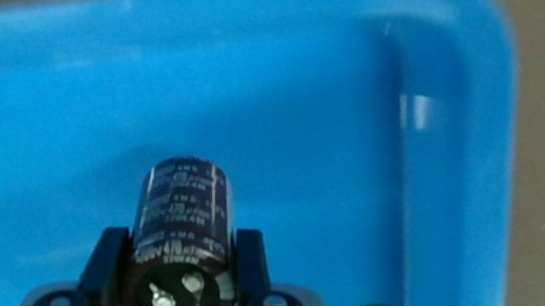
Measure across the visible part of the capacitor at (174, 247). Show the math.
Physical span ≈ 2.5 cm
Opposite edges: (133, 247), (231, 247)
Span in the image = 231 - 133 = 98 px
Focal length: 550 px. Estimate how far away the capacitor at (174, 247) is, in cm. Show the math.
Distance = focal length · physical span / span in the image = 550 · 2.5 / 98 = 14.0 cm
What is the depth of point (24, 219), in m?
0.204
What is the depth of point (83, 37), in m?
0.161
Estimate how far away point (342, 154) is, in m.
0.199
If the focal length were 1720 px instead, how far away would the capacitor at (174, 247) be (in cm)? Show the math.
Distance = focal length · physical span / span in the image = 1720 · 2.5 / 98 = 43.9 cm
